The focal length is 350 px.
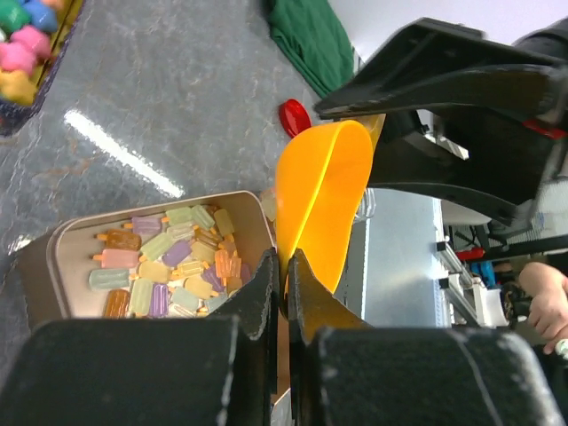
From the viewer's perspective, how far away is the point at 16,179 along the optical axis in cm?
23.3

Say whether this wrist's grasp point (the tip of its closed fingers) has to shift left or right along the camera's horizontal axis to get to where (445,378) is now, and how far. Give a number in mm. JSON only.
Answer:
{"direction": "right", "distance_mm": 16}

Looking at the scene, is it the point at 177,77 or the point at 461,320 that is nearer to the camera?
the point at 177,77

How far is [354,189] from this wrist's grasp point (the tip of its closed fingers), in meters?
0.084

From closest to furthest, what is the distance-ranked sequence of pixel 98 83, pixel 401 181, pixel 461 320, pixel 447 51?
pixel 447 51, pixel 401 181, pixel 98 83, pixel 461 320

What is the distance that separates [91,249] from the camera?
25.8cm

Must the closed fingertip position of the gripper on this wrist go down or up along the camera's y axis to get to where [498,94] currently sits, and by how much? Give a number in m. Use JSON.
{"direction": "up", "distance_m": 0.077}

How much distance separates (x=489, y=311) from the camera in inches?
41.50

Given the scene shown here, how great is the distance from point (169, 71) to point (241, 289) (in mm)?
334

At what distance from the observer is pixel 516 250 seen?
12.061ft

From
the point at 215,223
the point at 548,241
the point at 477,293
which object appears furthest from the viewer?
the point at 548,241

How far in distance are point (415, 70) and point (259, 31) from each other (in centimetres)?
39.7

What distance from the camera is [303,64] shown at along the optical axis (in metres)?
0.588

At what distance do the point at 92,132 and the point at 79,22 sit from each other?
0.333ft

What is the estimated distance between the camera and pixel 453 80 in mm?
173

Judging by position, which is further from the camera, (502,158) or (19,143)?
(19,143)

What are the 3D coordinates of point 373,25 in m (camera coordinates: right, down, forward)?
(0.192, -0.433, 0.791)

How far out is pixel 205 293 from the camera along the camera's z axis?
1.064 ft

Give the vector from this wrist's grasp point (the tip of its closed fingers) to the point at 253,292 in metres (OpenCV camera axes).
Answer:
(-0.008, 0.003, -0.051)

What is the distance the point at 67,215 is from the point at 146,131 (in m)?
0.109

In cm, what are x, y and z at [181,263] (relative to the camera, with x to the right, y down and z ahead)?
(-9.7, 4.4, 31.3)

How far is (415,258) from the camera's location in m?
0.814

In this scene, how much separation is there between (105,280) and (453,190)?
0.836 feet

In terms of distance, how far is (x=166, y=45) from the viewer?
36.9 cm

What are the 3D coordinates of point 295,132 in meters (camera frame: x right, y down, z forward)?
(0.009, -0.122, 0.520)

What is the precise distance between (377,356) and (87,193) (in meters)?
0.289

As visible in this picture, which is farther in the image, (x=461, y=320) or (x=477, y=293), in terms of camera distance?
(x=477, y=293)
